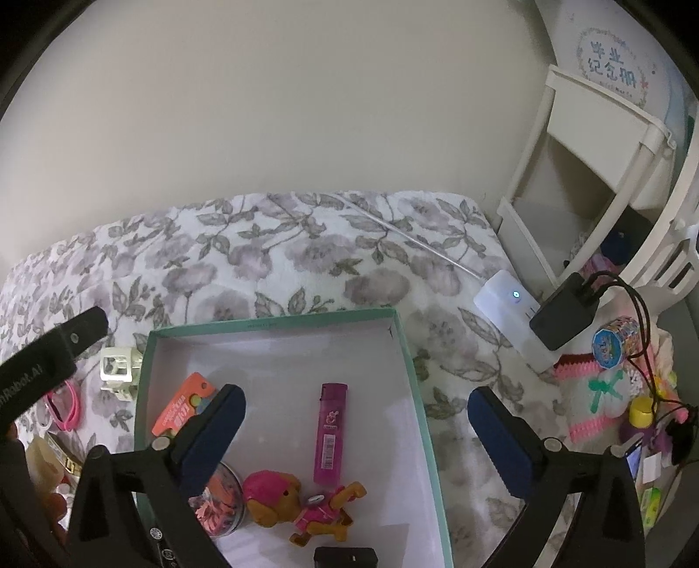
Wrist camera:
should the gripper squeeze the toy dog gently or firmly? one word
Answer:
Gently
Give me the depth of the teal-rimmed box @ <279, 323>. A rough figure will do.
Answer:
Around 0.22 m.
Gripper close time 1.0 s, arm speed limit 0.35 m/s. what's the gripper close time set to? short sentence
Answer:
The gripper close time is 1.0 s.
farther from camera: the pink hat @ <265, 486> or the white power strip @ <516, 315>?
Answer:
The white power strip.
For this image, determine the depth of the surface at <164, 261>. A rough figure will do.
Answer:
Around 0.28 m.
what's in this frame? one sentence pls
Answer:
A gripper is over a table with a floral cloth and a shallow tray holding small items including a toy dog and a pink tube, with a white cart and black cables at the right.
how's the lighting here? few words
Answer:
Soft, slightly dim, dark corners
